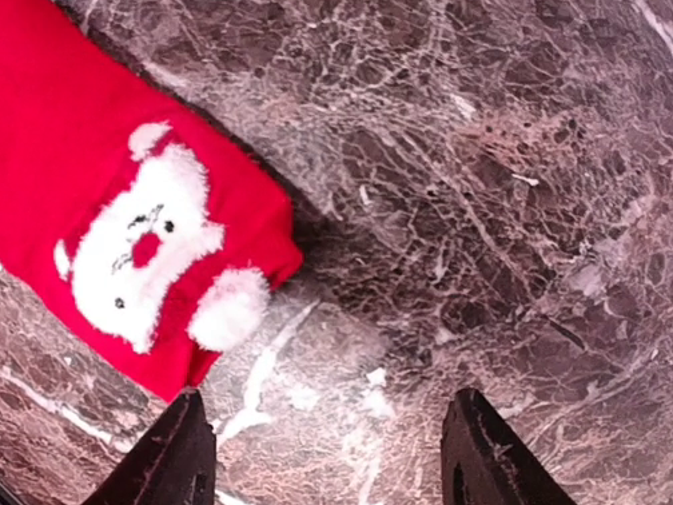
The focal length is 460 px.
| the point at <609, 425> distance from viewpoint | 14.1 cm |
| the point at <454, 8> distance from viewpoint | 12.4 cm |
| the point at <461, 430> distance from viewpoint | 7.1 cm |
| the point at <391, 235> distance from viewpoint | 13.6 cm |
